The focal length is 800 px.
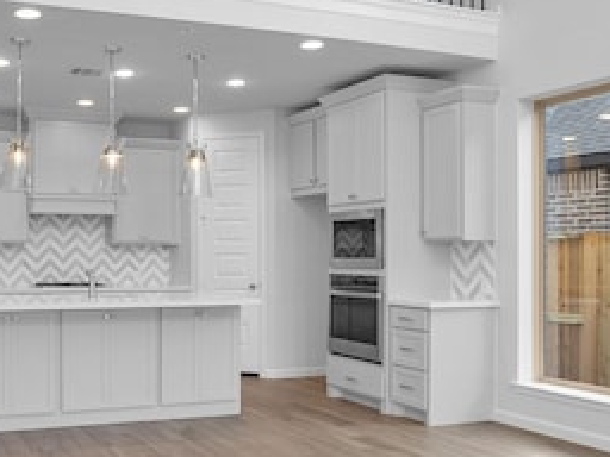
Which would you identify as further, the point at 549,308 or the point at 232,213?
the point at 232,213

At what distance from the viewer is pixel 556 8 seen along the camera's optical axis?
556cm

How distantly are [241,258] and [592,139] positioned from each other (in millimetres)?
3386

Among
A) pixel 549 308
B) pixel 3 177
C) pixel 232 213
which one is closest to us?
pixel 3 177

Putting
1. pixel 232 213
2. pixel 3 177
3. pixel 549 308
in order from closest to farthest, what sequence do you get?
pixel 3 177 < pixel 549 308 < pixel 232 213

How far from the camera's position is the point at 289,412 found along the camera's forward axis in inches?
235

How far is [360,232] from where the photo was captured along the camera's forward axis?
21.4ft

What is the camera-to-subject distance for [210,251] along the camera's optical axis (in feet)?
25.3

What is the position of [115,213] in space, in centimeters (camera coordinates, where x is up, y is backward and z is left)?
(16, -765, 186)

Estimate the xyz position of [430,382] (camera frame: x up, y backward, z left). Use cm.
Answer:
(-106, -569, -82)

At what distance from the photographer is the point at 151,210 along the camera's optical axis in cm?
777

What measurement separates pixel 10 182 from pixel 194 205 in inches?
125

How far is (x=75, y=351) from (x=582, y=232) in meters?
3.37

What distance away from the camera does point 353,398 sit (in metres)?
6.55

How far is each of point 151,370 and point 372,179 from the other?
2.23 metres

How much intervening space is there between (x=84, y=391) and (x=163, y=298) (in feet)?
2.79

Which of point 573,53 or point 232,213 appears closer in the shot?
point 573,53

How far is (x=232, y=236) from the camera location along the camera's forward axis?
7.75m

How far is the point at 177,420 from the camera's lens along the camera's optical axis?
5479 millimetres

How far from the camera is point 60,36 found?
4.98 metres

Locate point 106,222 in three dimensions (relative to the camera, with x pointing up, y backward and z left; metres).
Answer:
(0.06, -7.88, 2.02)

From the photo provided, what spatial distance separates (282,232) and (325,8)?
289 centimetres

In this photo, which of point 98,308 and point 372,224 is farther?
point 372,224
